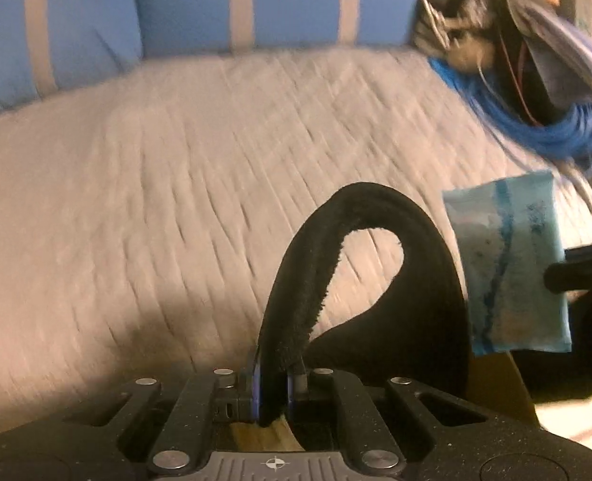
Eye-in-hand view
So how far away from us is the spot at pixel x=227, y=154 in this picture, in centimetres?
Roughly 44.8 cm from the viewpoint.
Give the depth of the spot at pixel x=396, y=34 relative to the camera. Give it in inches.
It's 27.0 in away.
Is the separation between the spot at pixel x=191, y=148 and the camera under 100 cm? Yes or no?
yes
